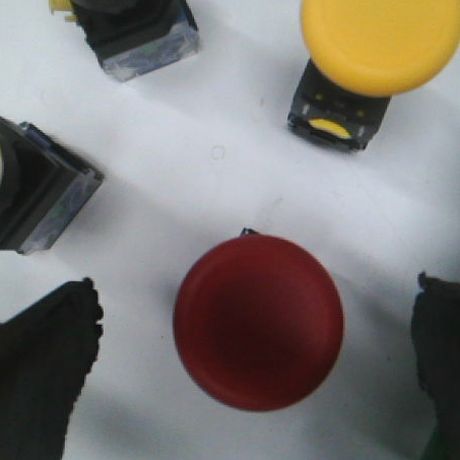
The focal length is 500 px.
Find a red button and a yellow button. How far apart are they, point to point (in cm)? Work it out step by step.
Red button: at (259, 316), depth ≈ 11.0 cm
Yellow button: at (378, 35), depth ≈ 11.5 cm
Offset in the image plane ≈ 6.9 cm
Depth offset = 11.5 − 11.0 = 0.5 cm
Straight-line distance = √(offset in the image plane² + depth offset²) = √(6.9² + 0.5²) = 6.9 cm
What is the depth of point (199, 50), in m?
0.193
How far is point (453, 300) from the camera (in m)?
0.097
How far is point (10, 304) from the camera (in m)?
0.185
